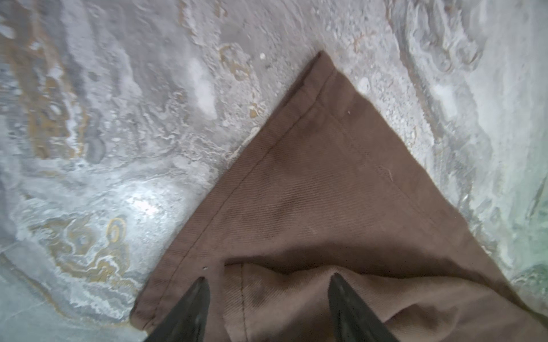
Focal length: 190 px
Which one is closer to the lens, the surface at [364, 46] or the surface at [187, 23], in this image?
surface at [187, 23]
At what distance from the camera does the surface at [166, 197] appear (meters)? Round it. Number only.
0.13
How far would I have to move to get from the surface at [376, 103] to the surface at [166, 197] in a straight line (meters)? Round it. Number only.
0.16
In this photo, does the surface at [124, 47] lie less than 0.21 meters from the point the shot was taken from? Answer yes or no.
Yes.
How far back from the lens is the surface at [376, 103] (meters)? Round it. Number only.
0.15
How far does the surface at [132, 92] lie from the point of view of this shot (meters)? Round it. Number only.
0.11
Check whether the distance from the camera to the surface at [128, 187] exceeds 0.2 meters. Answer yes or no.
No.
